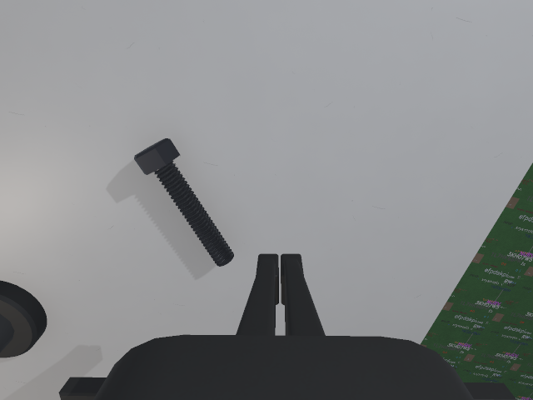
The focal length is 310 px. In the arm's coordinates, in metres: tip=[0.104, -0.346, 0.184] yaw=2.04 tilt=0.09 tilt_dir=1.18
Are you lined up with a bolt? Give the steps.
Bolt: at (184, 197)
Spot straight below the gripper: (270, 181)
Error right in the image ≈ -0.074 m
Error up in the image ≈ -0.005 m
Image right, in the arm's axes = (cos(yaw), sin(yaw)) = (cos(2.04), sin(2.04)) = (-0.452, 0.892)
Image up, in the arm's axes = (-sin(yaw), cos(yaw)) = (-0.892, -0.452)
Move = error right × image right + error up × image up = -0.074 × (-0.452, 0.892) + (-0.005) × (-0.892, -0.452) = (0.038, -0.064) m
New position = tip + move = (0.104, -0.346) + (0.038, -0.064) = (0.142, -0.410) m
Distance to move = √(0.038² + (-0.064)²) = 0.074 m
Lined up (within 0.02 m)? 0.074 ≥ 0.02, so no
